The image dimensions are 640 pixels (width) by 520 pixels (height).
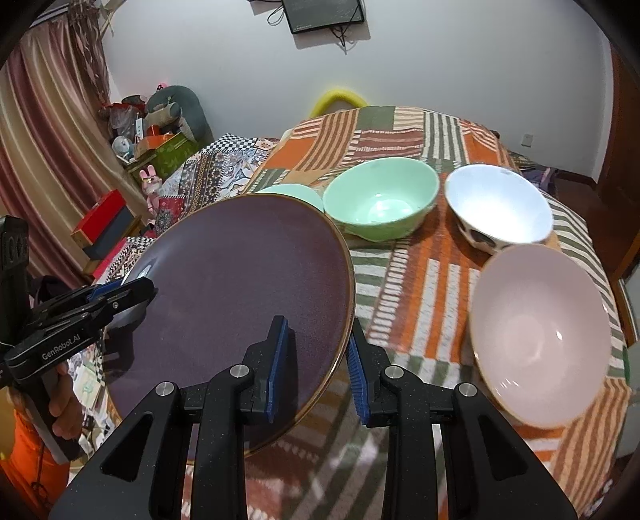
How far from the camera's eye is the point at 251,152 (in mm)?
830

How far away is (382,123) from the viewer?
592 mm

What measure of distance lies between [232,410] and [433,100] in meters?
1.60

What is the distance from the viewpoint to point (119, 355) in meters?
0.13

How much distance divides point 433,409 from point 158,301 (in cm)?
19.1

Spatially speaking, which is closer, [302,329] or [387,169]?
[302,329]

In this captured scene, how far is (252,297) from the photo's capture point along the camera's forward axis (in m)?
0.15

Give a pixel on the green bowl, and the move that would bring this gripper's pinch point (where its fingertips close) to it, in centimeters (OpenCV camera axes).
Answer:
(380, 199), offset (9.5, -13.0, 20.2)

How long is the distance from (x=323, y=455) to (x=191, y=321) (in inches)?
5.71

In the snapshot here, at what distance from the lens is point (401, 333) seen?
20.3 cm

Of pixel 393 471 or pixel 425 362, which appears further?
pixel 425 362

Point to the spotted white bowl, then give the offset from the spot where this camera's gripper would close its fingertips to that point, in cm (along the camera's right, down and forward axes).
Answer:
[496, 208], offset (24.6, -11.3, 12.9)

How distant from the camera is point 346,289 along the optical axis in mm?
118

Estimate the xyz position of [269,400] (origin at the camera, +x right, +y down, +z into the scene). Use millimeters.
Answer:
(-14, 42, 68)

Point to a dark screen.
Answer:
(324, 14)

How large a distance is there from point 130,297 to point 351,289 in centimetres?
16.3

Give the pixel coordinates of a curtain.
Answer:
[48,159]

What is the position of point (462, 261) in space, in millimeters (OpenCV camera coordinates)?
(163, -5, 234)

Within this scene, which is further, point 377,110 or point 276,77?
point 276,77

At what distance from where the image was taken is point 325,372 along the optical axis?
97mm

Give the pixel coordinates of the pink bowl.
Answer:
(536, 332)

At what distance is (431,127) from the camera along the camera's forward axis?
0.52 meters
